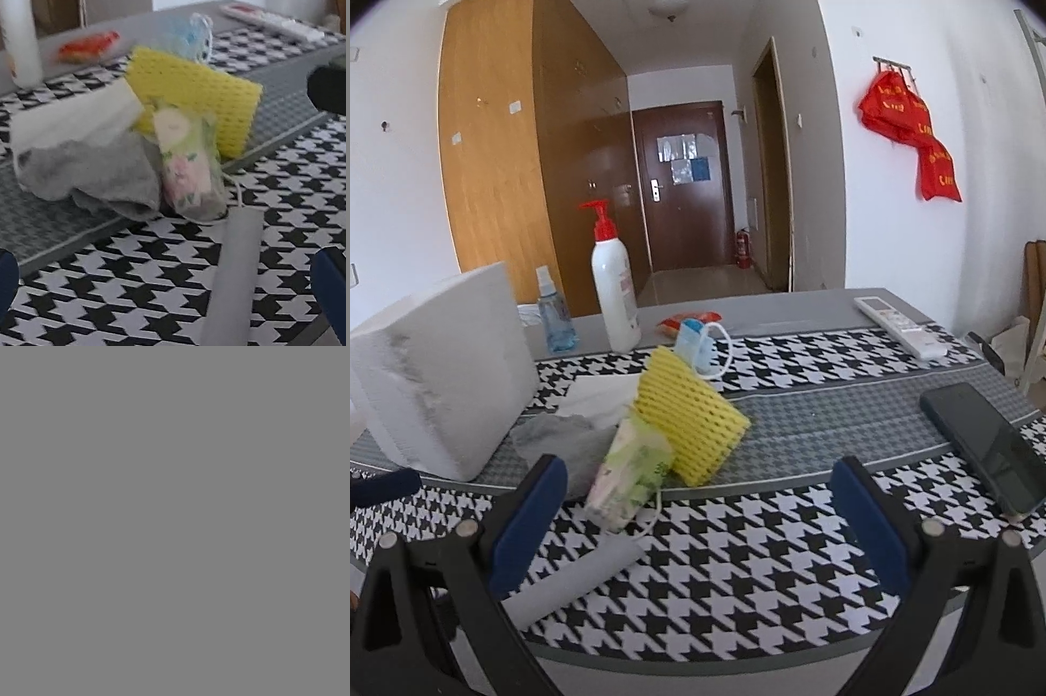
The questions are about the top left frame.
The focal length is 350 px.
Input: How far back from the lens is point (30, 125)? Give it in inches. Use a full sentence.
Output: The camera is separated from point (30, 125) by 11.6 inches.
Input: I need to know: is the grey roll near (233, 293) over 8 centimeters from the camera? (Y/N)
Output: Y
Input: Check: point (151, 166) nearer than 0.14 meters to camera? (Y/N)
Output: N
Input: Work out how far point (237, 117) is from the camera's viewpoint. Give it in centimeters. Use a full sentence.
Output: The estimated depth of point (237, 117) from the camera is 26.7 centimeters.
